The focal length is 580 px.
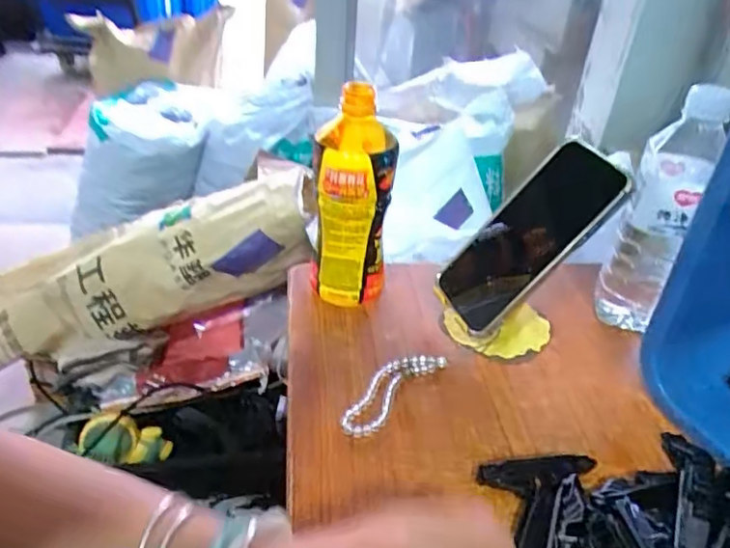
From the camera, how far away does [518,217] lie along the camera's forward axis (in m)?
0.585

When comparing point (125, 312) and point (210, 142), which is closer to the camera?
point (125, 312)

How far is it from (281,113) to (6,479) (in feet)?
3.592

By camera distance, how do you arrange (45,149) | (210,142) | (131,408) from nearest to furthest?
(131,408) < (210,142) < (45,149)

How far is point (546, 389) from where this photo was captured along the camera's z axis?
18.12 inches

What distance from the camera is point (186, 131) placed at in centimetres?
130.1

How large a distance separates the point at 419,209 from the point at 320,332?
0.437 meters

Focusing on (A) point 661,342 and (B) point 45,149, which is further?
(B) point 45,149

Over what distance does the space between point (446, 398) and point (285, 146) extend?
856 millimetres

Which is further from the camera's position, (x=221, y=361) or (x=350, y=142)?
(x=221, y=361)

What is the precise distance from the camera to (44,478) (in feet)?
0.970

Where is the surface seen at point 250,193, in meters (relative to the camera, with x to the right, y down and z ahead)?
(-0.154, -0.109, 0.780)

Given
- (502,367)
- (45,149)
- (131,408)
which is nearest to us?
(502,367)

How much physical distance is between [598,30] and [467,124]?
0.740 metres

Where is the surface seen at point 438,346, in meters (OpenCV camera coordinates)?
(0.062, 0.061, 0.488)

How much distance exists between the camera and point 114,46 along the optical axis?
57.82 inches

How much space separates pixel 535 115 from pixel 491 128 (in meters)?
0.402

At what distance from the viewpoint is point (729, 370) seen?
1.520 feet

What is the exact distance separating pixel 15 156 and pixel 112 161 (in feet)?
4.455

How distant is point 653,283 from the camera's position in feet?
1.673

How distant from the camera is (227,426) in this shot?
79.3cm

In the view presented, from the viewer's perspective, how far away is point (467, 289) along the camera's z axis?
1.904 ft

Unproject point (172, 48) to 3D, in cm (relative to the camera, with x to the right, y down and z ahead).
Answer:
(-48.7, -57.0, 146.1)
